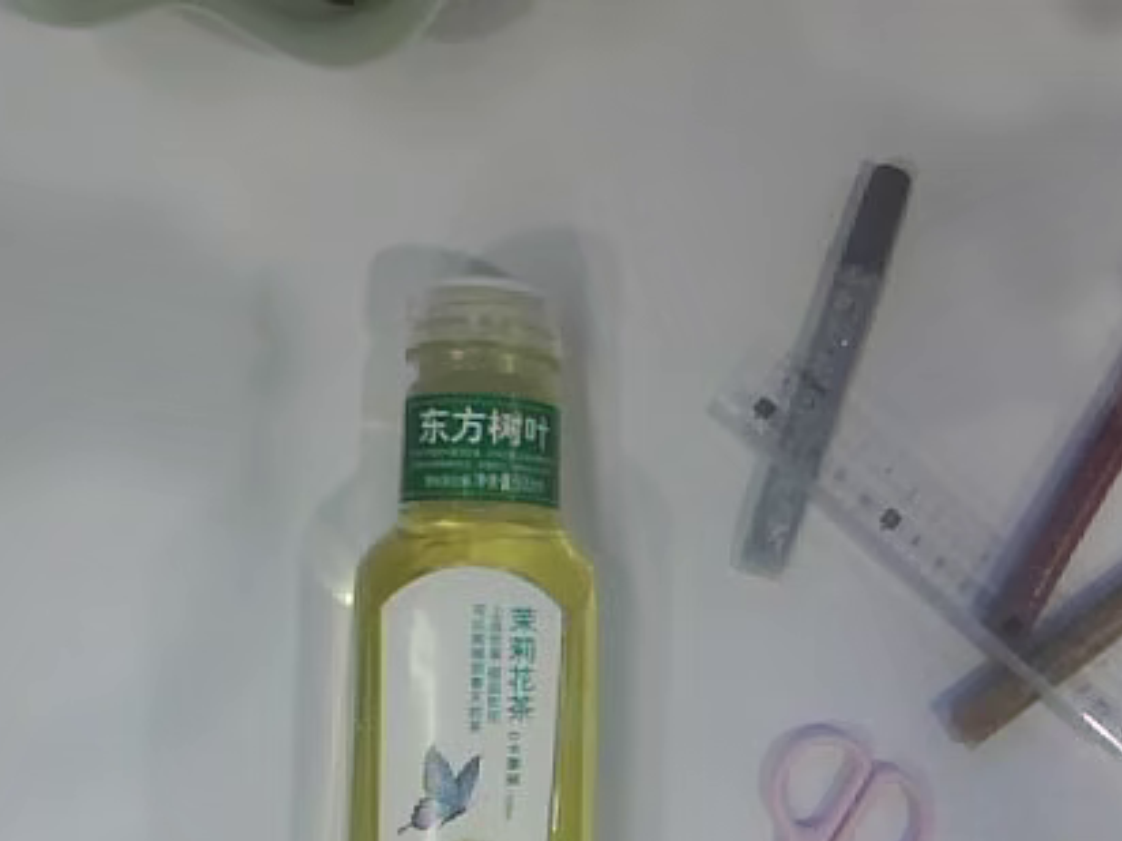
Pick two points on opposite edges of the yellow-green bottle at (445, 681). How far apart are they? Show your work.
Actual size ≈ 5.9 cm
Opposite edges: (358, 679), (595, 685)
Apparent size = sqrt((595 - 358)^2 + (685 - 679)^2) = 237 px
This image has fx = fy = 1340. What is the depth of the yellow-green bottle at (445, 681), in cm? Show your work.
Distance from the camera = focal length * actual size / apparent size = 1340 * 5.9 / 237 = 33.4 cm
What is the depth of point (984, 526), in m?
0.41
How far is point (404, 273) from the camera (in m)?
0.39
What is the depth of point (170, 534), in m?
0.37
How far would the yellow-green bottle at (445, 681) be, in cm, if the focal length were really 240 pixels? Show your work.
Distance from the camera = focal length * actual size / apparent size = 240 * 5.9 / 237 = 6.0 cm
